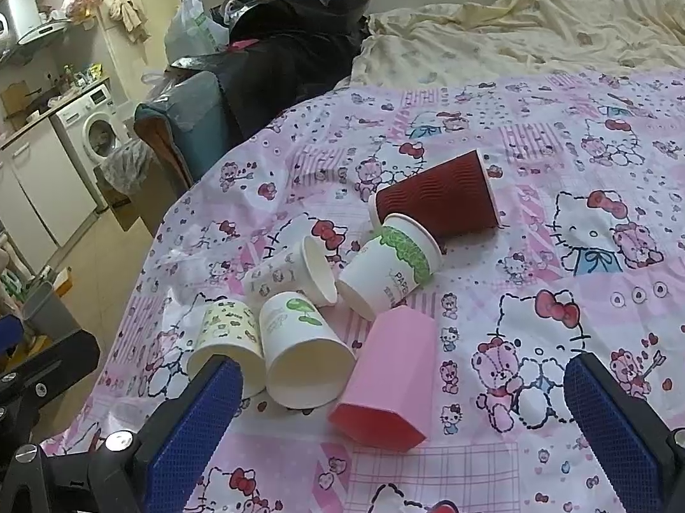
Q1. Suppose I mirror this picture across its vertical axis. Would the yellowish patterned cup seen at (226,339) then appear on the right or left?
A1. Right

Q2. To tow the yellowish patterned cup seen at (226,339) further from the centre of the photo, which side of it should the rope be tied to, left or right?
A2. Left

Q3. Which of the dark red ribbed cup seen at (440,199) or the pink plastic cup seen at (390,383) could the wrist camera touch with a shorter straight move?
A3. The pink plastic cup

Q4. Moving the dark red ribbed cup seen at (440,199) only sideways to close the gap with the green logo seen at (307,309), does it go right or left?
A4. Left

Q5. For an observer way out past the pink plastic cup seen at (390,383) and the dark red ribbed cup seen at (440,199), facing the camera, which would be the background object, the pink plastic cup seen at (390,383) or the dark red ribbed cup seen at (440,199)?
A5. The pink plastic cup

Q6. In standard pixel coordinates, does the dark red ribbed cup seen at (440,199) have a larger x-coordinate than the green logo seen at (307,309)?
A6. Yes

